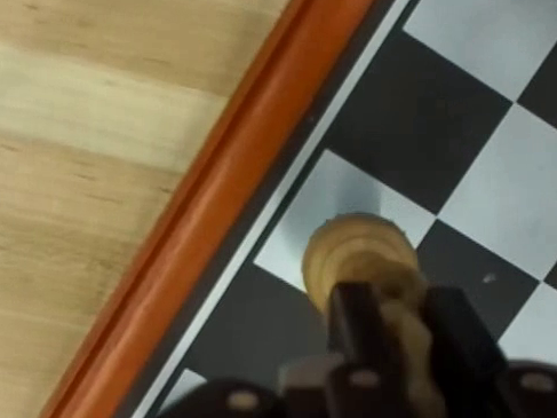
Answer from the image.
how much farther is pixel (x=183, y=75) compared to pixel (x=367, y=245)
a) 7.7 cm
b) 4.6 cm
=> b
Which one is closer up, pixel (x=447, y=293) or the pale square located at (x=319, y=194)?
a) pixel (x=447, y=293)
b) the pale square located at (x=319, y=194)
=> a
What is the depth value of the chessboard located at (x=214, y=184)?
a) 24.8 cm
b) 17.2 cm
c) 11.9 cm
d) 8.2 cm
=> a
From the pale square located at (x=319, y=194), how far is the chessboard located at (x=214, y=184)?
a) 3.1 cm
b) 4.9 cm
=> a
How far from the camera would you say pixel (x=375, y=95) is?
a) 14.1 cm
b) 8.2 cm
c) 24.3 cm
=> c
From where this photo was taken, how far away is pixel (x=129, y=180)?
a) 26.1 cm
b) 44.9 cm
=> a
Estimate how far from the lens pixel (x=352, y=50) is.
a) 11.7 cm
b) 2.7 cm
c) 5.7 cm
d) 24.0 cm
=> d
